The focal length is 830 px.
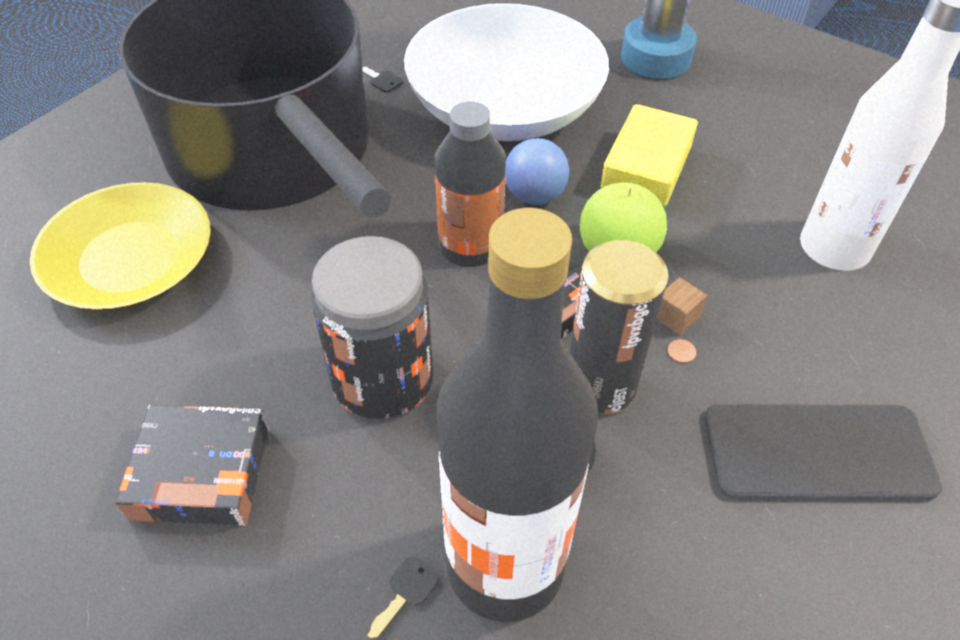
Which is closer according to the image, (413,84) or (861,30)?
(413,84)

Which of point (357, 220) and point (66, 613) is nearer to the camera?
point (66, 613)

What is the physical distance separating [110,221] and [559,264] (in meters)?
0.55

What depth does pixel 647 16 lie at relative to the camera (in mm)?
829

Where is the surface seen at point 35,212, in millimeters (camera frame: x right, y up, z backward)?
(-392, 95, -734)

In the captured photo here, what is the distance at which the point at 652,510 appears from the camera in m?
0.56

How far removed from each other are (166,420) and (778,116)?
24.85 inches

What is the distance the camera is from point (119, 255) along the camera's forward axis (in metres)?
0.70

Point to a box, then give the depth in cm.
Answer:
(194, 465), 54.9 cm

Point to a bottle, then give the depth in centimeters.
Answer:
(885, 146), 59.9 centimeters

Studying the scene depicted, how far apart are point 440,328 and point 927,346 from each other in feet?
1.25

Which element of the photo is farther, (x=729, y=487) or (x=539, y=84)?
(x=539, y=84)

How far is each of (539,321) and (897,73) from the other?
1.350ft

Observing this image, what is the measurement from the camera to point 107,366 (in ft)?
2.07

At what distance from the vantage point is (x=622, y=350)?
1.779 ft

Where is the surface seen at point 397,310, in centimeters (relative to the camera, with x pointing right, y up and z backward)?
(-5.1, 0.6, -51.7)

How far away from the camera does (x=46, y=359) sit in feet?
2.08

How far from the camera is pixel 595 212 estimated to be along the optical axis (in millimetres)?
661

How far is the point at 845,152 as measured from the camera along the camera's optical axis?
631 millimetres
